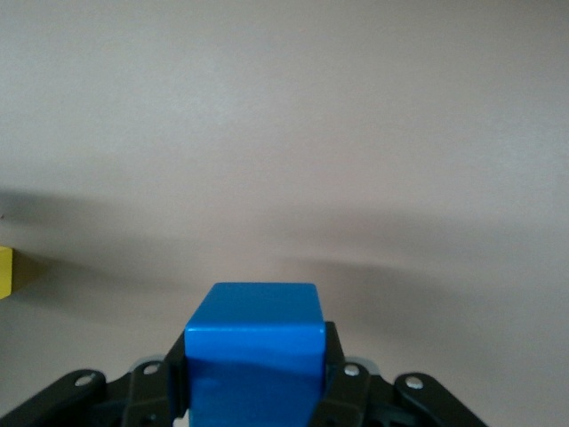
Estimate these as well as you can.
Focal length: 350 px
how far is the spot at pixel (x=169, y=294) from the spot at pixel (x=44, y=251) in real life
13.1 centimeters

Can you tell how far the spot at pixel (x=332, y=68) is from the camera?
28.8 centimeters

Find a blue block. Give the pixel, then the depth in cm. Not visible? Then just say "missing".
(x=255, y=351), 12.5 centimeters

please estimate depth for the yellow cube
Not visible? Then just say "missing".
33.0 centimeters

